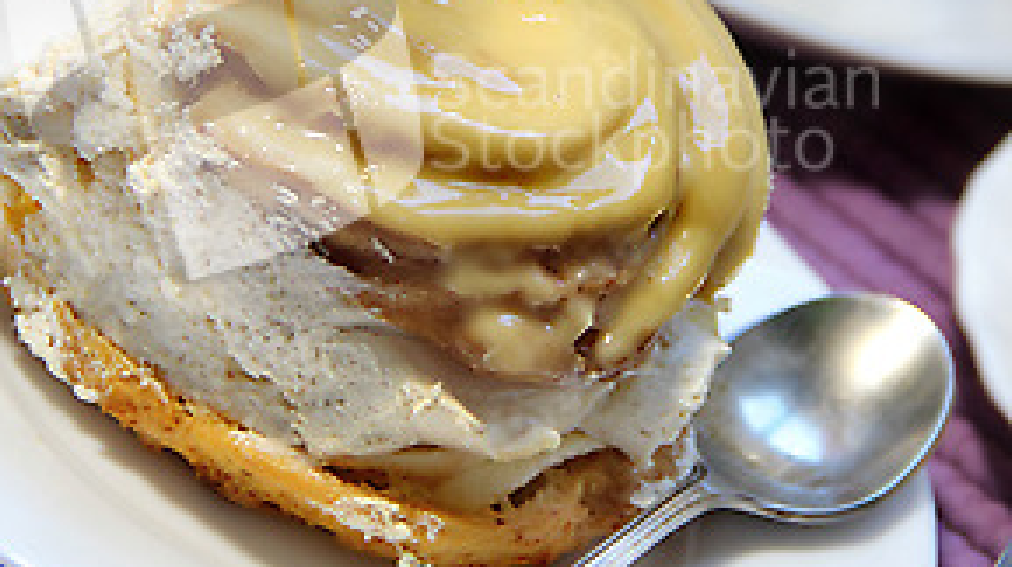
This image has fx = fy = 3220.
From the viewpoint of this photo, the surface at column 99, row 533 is 0.35 meters away.
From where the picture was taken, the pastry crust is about 0.36 meters away.
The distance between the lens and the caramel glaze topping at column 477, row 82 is 0.35 meters.
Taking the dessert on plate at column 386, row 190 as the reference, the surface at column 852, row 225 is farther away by 0.12 meters.
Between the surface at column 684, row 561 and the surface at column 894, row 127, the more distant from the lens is the surface at column 894, row 127.
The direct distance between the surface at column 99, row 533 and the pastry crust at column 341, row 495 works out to 0.03 meters.
